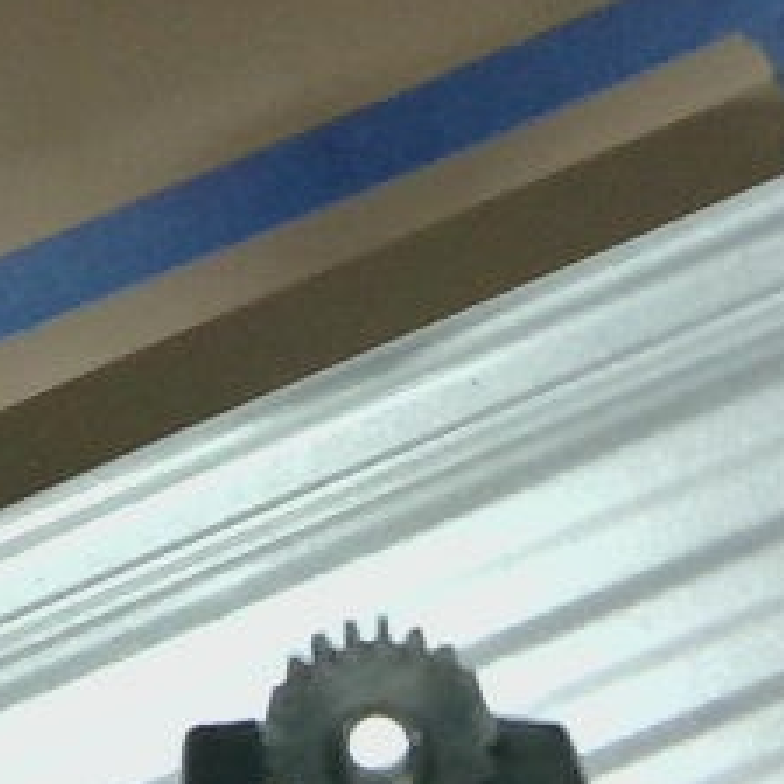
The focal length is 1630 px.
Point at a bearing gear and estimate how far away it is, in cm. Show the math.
Location: (376, 729)
Endpoints: (267, 747), (488, 747)
Size in pixels = 488 - 267 = 221 px
Real size ≈ 2.0 cm
Depth = focal length × real size / size in pixels = 1630 × 2.0 / 221 = 14.8 cm
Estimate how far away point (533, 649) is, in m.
0.22
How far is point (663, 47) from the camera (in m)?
0.21
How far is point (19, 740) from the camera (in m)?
0.22
